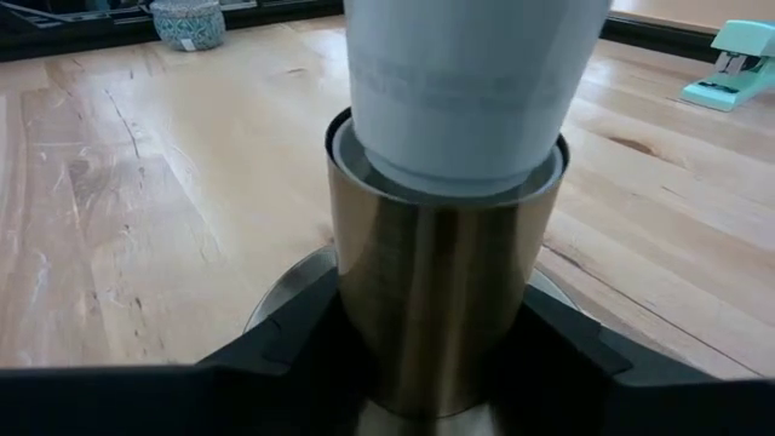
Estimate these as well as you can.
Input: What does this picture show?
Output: A white cup is partly inside or just above a shiny gold-coloured metal cup between dark gripper fingers, over a wooden table with a mint-green stapler and a patterned pot in the background.
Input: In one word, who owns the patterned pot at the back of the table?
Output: Unknown
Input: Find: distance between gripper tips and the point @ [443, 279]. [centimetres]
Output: Approximately 4.5cm.
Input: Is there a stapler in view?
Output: Yes, at the upper right.
